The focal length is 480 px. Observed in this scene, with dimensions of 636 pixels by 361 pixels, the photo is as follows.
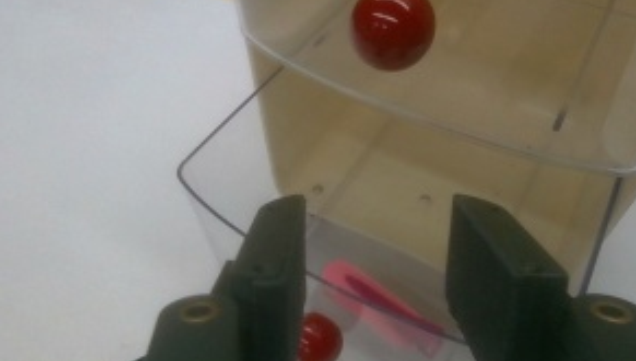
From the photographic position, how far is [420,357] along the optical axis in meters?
0.191

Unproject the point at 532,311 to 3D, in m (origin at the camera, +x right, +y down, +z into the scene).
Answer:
(0.031, 0.019, 0.068)

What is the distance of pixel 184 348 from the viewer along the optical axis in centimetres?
6.1

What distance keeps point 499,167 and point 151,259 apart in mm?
172

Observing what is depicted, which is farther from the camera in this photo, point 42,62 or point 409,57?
point 42,62

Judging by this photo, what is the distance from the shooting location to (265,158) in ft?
0.691

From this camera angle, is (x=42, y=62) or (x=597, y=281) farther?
(x=42, y=62)

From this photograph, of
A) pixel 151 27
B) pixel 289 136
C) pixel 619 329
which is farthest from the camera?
pixel 151 27

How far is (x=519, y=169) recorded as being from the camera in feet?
0.738

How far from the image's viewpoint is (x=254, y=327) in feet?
0.226

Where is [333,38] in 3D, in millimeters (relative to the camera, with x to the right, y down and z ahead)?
(5, -44, 150)

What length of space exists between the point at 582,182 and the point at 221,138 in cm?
16.5

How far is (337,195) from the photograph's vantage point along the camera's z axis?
221 millimetres

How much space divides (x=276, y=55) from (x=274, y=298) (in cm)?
9.2

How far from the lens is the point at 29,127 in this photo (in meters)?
0.289

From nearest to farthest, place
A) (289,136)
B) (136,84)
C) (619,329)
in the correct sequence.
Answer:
(619,329) → (289,136) → (136,84)

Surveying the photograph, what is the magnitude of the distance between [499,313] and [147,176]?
0.224 meters

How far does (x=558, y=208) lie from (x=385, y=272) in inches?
3.28

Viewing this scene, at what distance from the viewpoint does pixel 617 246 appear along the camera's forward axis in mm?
221

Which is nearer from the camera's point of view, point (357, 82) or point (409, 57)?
point (409, 57)

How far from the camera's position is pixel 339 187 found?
0.736 ft

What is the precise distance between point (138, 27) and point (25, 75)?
0.080 metres

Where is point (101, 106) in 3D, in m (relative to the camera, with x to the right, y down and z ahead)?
(-0.132, -0.045, 0.298)
